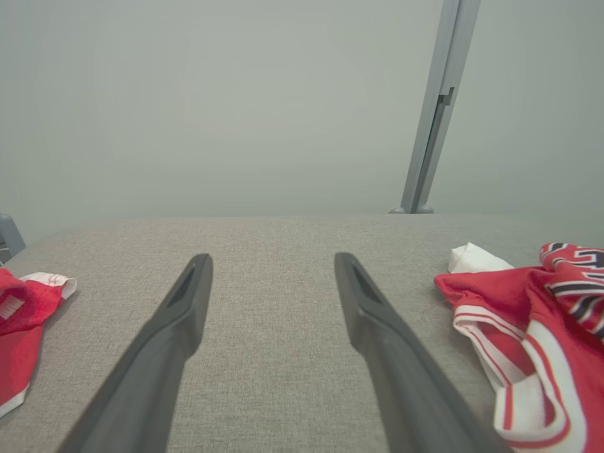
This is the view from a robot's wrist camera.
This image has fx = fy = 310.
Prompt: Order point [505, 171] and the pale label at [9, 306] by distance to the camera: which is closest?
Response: pale label at [9, 306]

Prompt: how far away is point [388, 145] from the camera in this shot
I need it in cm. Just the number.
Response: 68.8

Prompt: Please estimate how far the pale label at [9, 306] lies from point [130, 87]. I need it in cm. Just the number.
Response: 49.3

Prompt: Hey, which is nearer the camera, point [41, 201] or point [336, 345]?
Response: point [336, 345]

